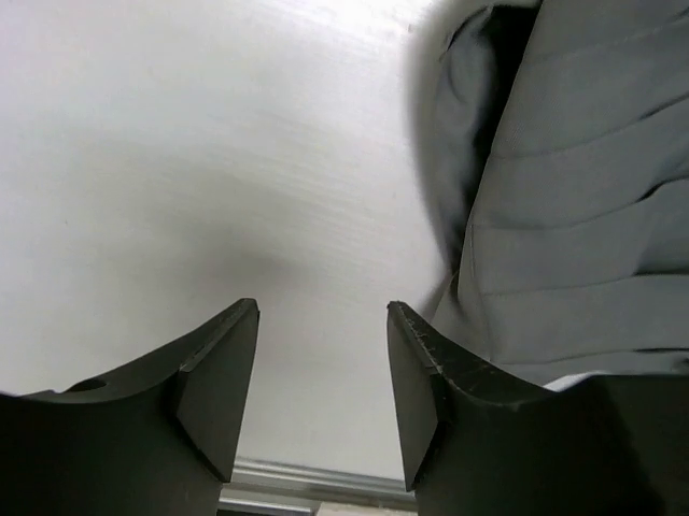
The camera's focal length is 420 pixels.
So how far away from us is point [478, 430] in this picture (centimetres)? A rough figure will do. Use a full sentence. As far as I can tell, point [478, 430] is 6 cm from the camera.
Need to know the nearer one: point [136, 144] or point [278, 301]. Use a full sentence. Between point [278, 301] and point [136, 144], the nearer to the camera turns out to be point [136, 144].
Give me the depth of point [670, 343]. Report lengths in centimetres. A rough figure will do. Use a full sentence. Measured from the camera, point [670, 343] is 25 cm away.
Can you tell how far point [385, 218] is from the camera (centimetres)? A rough figure will do. Use a full sentence. Looking through the camera, point [385, 218] is about 25 cm away.
